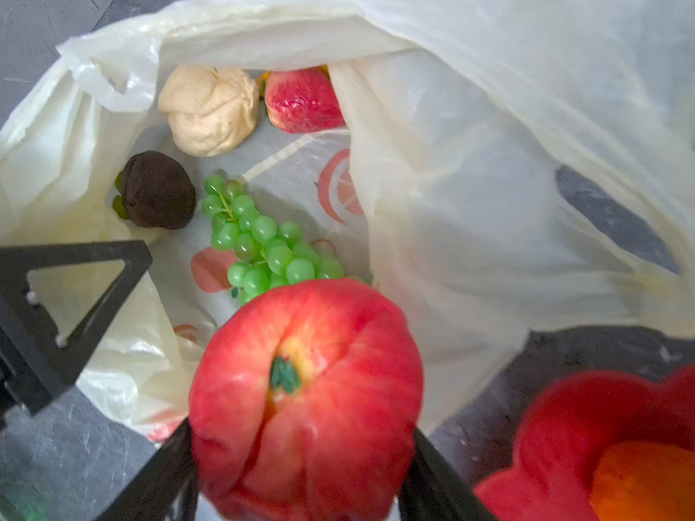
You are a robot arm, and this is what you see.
Straight-line distance, the surface at (74, 465) to the surface at (39, 205): 21.2 cm.
The depth offset of the surface at (238, 100) relative to the surface at (39, 205) is 8.8 cm.
The surface at (78, 501) has a depth from the camera of 20.9 cm.
The depth of the surface at (4, 284) is 9.9 cm.
A string stretched from the surface at (123, 221) to the surface at (4, 284) would measure 14.0 cm.
The scene depth at the surface at (25, 100) is 11.1 cm.
